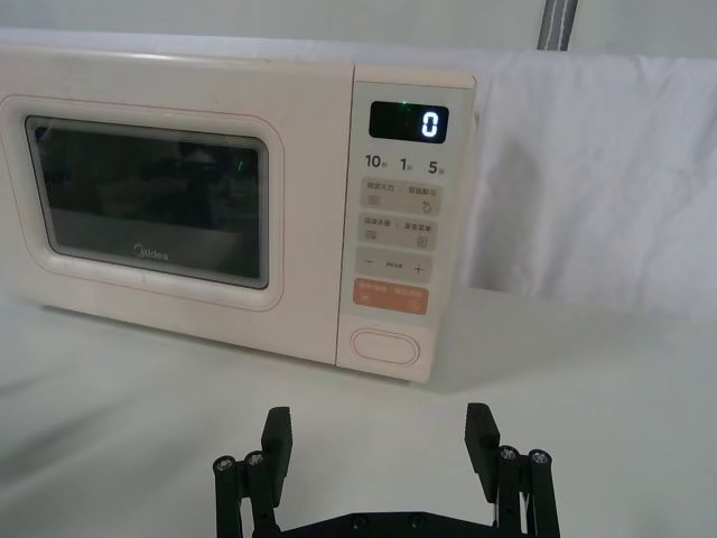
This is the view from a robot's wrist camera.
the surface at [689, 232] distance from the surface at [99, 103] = 696 millimeters
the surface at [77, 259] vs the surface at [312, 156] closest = the surface at [312, 156]
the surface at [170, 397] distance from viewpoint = 353 millimeters
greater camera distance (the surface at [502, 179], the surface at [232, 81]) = the surface at [502, 179]
